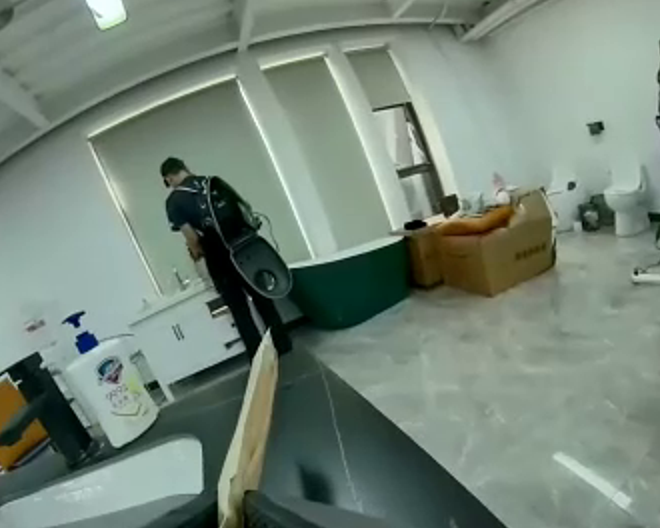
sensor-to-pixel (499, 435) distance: 107.3 cm
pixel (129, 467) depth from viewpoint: 26.8 cm
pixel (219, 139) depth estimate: 286.3 cm
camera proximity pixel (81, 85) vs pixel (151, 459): pixel (151, 459)
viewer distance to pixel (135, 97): 245.6 cm
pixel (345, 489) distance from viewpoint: 19.6 cm
